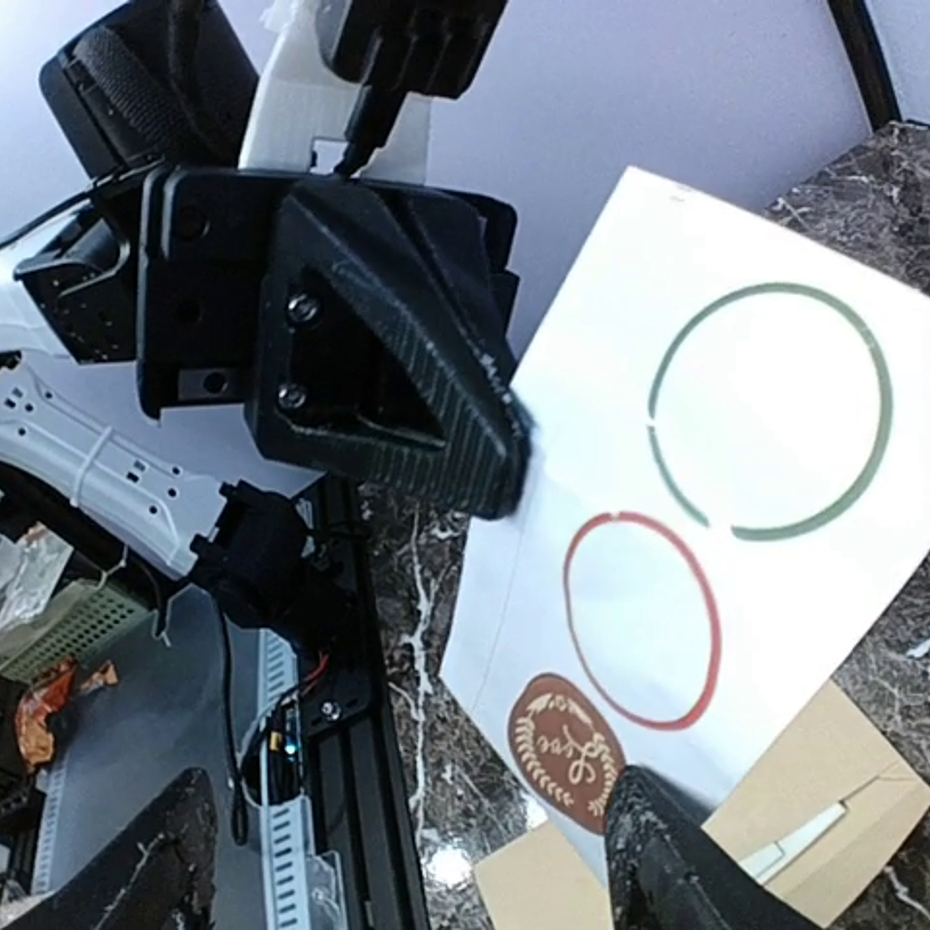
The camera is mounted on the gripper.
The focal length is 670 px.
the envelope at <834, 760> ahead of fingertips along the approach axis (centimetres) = 10.5
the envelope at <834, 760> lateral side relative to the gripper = right
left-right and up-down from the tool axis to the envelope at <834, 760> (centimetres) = right: 20.2, down: 14.7
